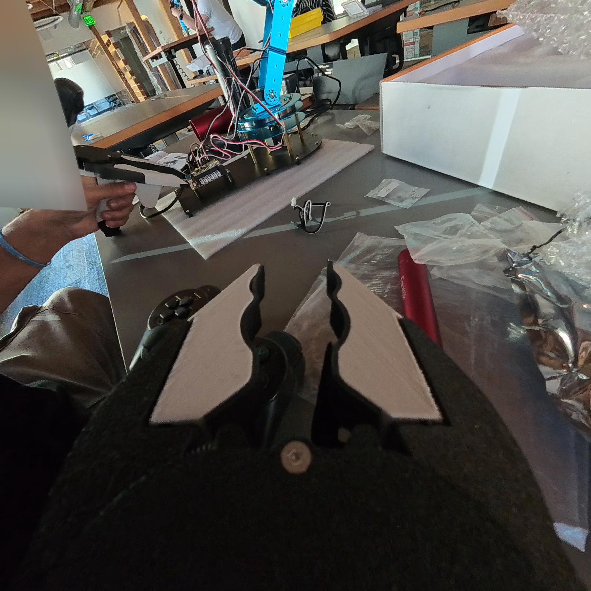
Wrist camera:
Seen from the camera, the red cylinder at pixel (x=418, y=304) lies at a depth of 17.7 cm.
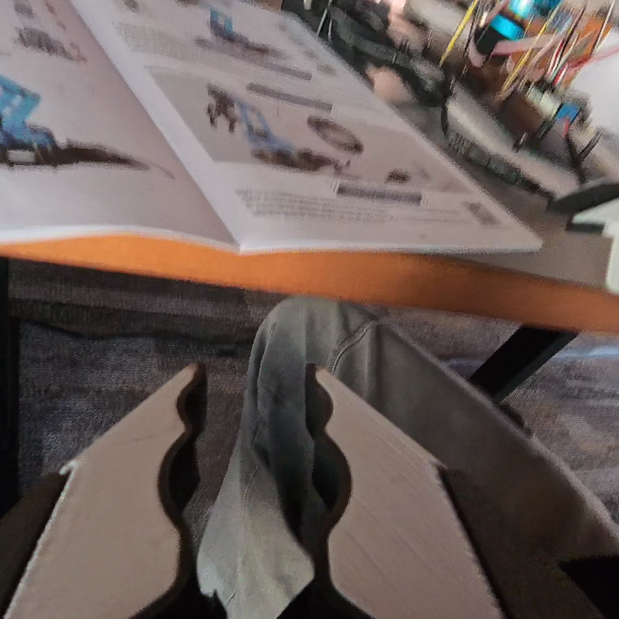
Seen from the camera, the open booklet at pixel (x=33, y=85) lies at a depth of 18.2 cm.
